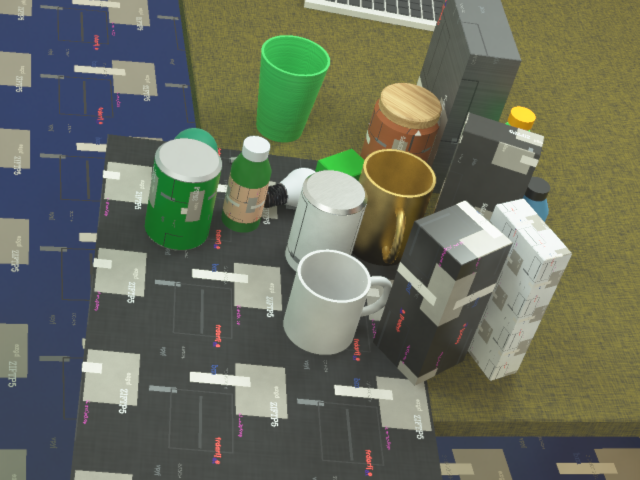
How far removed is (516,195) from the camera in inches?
54.86

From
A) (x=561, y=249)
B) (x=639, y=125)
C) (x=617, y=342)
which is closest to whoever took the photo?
(x=561, y=249)

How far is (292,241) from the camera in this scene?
1409mm

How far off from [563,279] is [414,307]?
0.300 m

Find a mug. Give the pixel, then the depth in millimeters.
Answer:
[389, 208], 1406 millimeters

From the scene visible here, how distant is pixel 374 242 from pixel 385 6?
56.2 centimetres

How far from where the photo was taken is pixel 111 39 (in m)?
3.230

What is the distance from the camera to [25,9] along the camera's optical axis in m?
3.250

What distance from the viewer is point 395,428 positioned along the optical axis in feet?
4.213

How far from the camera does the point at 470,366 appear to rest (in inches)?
54.06

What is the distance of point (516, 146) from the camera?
4.446 feet

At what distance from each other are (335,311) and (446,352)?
0.132 metres

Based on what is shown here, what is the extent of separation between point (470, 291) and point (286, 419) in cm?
22.8

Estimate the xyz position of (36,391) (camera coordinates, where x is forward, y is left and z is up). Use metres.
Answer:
(2.339, 0.533, -0.285)

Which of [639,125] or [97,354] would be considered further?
[639,125]

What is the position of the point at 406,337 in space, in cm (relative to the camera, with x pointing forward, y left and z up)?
(131.8, -9.2, -10.3)

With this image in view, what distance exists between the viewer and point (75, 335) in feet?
8.075

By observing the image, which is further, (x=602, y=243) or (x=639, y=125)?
(x=639, y=125)
